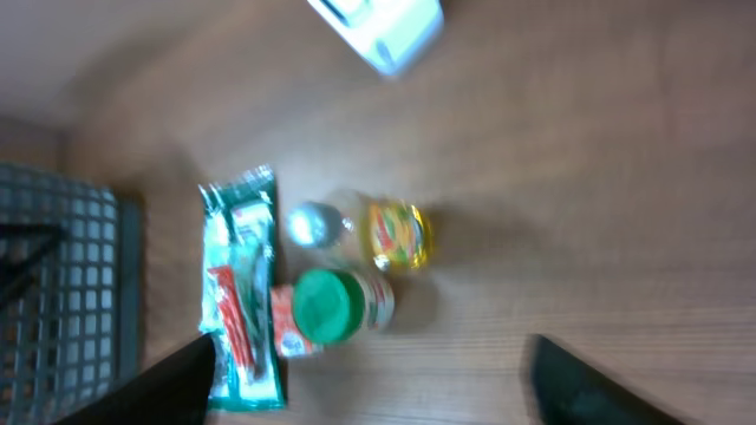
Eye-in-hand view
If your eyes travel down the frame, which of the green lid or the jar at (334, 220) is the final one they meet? the green lid
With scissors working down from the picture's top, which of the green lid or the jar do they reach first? the jar
